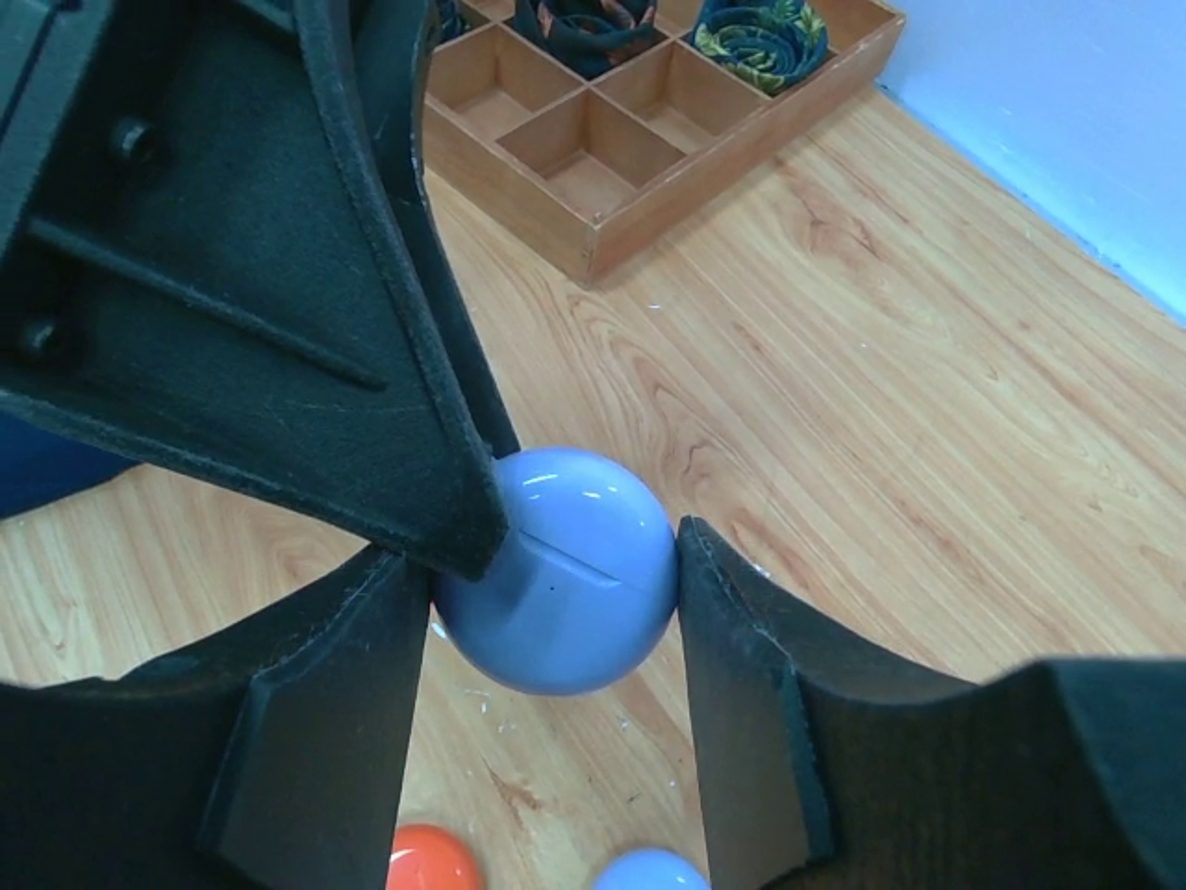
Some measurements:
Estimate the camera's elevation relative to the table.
approx. 31.6 centimetres
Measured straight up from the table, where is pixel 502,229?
approx. 0.0 centimetres
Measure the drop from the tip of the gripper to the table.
approx. 17.8 centimetres
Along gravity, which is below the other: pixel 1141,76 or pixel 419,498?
pixel 1141,76
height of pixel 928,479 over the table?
approx. 0.0 centimetres
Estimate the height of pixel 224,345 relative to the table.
approx. 22.5 centimetres
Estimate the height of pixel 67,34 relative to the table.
approx. 26.2 centimetres
